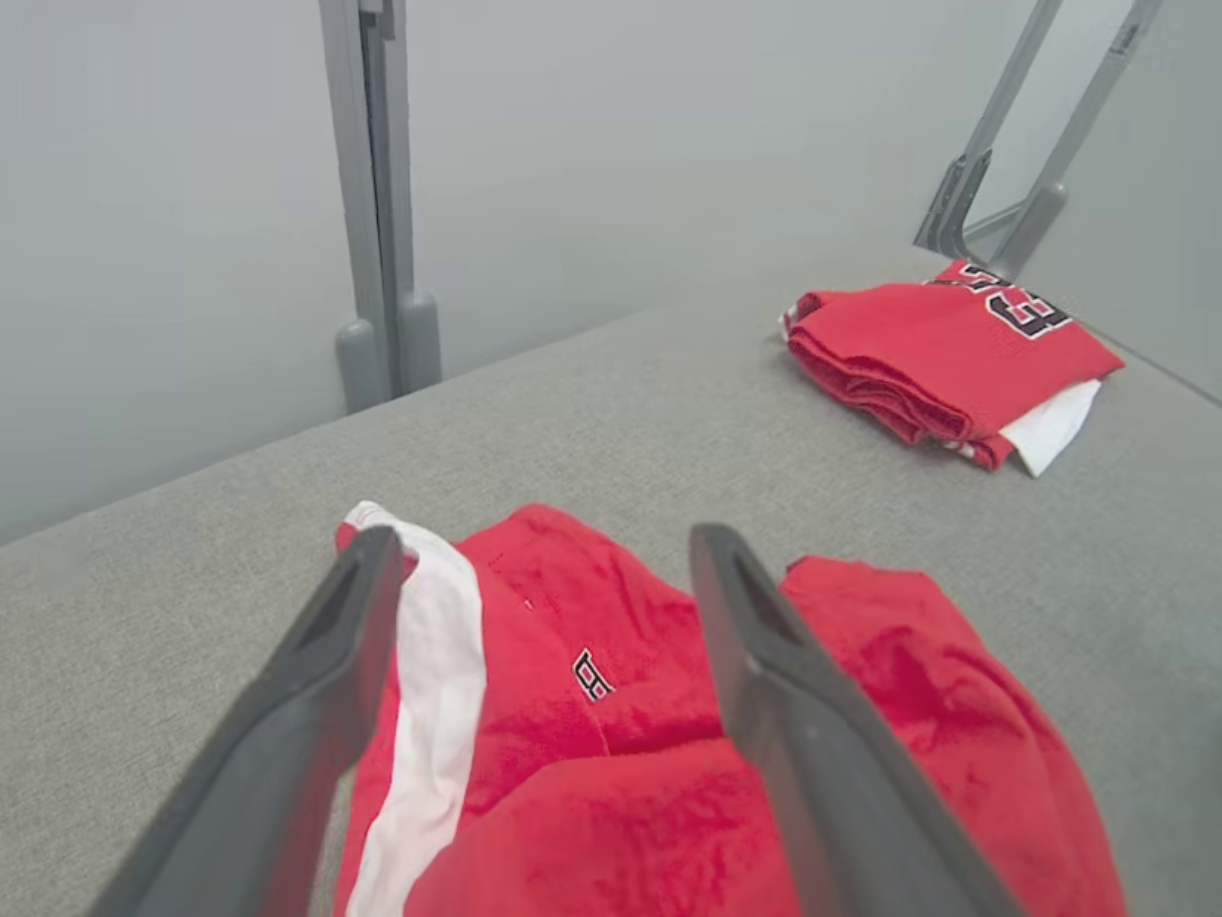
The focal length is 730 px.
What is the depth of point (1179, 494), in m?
0.42
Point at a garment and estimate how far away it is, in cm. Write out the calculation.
Pixel: (954, 356)
Edge pixels: (846, 292), (1075, 432)
Apparent size = √((1075 − 846)² + (432 − 292)²) = 268 px
Physical size ≈ 16.1 cm
Distance from the camera = focal length × physical size ÷ apparent size = 730 × 16.1 ÷ 268 = 43.9 cm
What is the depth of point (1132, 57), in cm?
93.3
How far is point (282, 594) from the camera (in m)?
0.32
